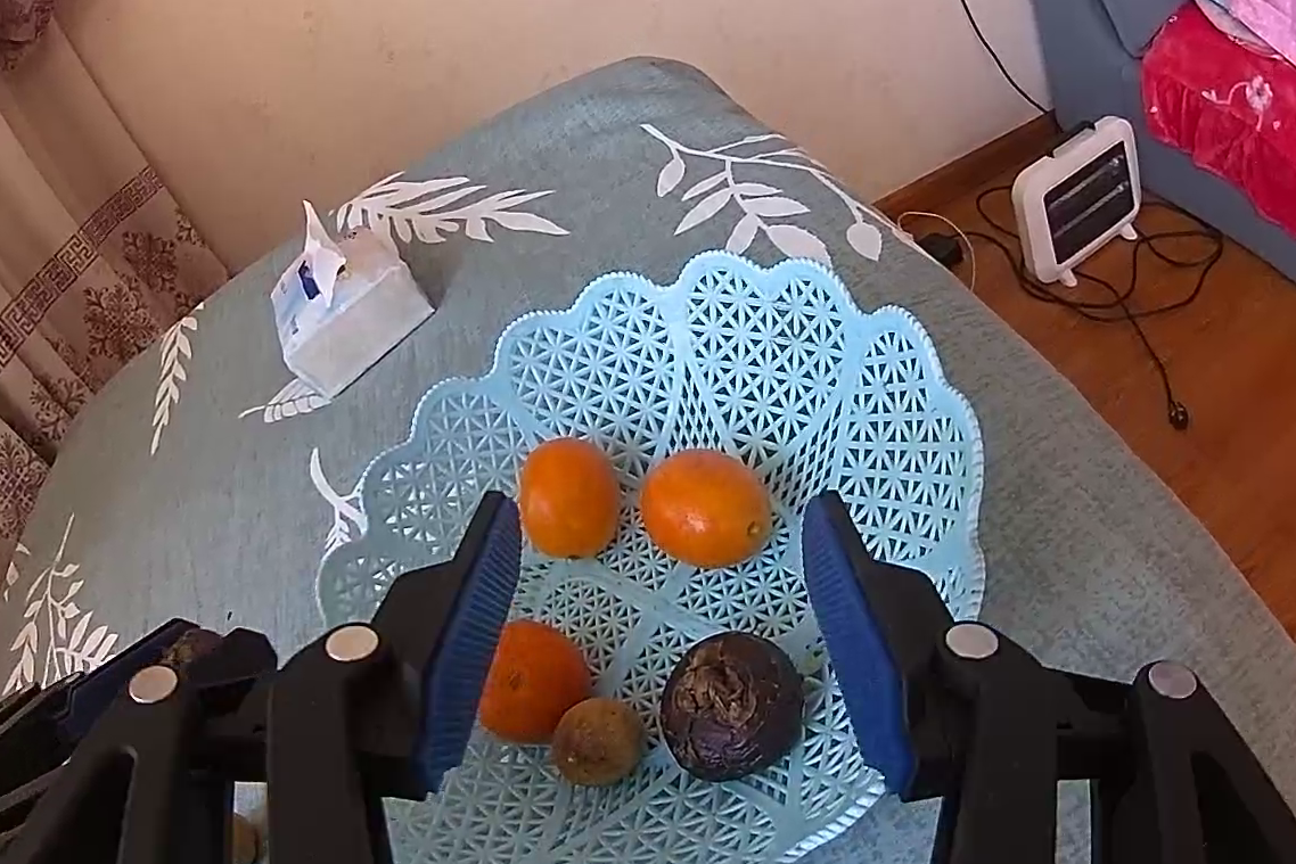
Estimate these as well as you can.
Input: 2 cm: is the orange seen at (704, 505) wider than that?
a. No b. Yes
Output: b.
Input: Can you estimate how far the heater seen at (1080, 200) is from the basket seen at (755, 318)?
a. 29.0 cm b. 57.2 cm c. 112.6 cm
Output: c.
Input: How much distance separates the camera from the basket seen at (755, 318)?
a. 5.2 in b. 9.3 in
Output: b.
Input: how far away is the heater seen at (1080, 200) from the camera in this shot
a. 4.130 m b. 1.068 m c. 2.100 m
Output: b.
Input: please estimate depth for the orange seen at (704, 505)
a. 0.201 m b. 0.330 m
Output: a.
